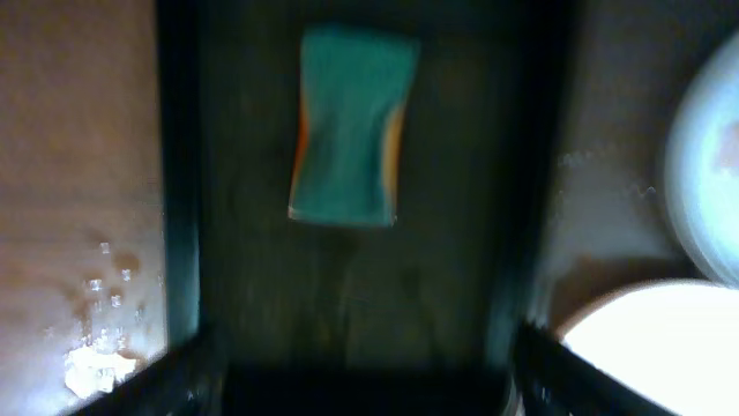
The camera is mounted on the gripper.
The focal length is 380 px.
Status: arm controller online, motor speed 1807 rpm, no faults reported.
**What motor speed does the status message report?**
The reported motor speed is 1807 rpm.

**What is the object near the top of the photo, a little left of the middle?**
A green and orange sponge

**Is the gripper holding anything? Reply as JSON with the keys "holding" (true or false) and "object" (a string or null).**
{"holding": false, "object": null}

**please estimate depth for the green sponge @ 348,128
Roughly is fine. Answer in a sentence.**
The z-distance from the camera to the green sponge @ 348,128 is 209 millimetres.

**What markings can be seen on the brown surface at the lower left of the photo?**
The brown surface has shiny spots that look like drops of liquid.

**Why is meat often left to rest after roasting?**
Resting lets the juices settle back through the meat, so less runs out when it is cut.

